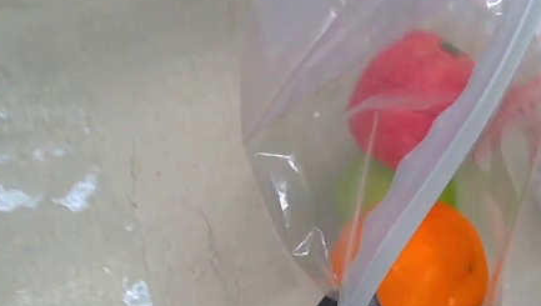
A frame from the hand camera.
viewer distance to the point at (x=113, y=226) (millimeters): 346
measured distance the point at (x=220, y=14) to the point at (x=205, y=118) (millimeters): 71
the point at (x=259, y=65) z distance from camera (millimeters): 373
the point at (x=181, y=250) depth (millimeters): 348
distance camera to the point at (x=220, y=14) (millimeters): 378
